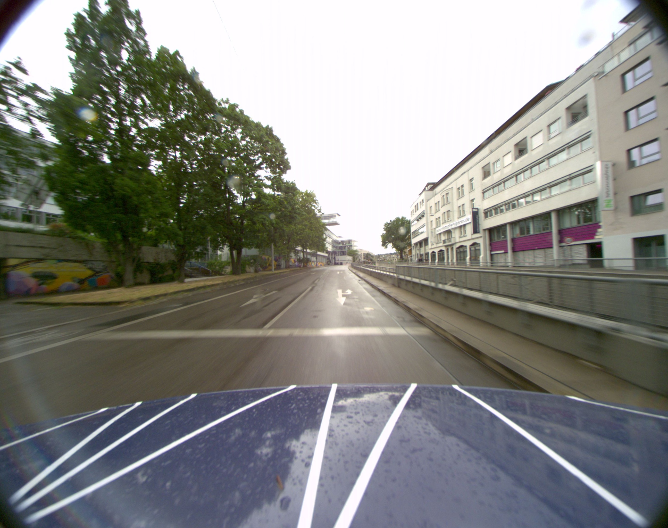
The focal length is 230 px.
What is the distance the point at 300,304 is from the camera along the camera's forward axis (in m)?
9.69

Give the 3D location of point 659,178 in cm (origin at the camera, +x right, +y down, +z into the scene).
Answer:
(2280, -622, 1649)

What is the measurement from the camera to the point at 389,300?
32.0ft

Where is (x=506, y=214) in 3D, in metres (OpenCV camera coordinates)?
(22.65, -6.85, 30.97)

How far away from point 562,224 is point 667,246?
8.93 m

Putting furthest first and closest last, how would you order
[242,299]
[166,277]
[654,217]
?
[166,277] → [654,217] → [242,299]

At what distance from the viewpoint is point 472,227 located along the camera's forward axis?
1525 inches

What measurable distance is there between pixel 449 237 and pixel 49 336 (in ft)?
170

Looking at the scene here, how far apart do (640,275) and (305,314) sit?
1256cm

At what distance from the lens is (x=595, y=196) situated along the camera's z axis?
803 inches

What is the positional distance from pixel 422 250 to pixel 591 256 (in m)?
43.1

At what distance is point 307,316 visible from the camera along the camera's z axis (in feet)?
23.8

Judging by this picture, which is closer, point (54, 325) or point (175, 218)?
point (54, 325)

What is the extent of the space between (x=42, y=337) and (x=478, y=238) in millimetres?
43769

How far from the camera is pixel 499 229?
35.4m

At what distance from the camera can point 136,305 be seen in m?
9.45

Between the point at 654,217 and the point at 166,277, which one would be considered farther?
the point at 166,277

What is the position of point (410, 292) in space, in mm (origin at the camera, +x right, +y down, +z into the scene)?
(3302, 1142, 10353)

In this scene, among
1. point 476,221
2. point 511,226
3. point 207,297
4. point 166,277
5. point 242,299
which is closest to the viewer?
point 242,299

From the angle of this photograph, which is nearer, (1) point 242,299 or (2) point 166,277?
(1) point 242,299

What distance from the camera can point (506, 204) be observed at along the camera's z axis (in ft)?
101

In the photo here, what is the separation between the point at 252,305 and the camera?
9.42m

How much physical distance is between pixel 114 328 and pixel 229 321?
118 inches
